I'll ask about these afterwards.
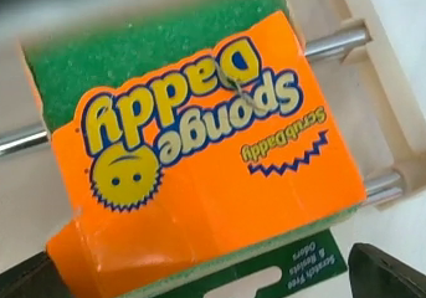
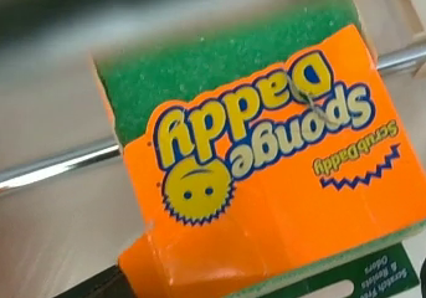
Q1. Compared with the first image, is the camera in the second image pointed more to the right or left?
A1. left

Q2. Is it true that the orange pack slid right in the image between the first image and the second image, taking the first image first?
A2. yes

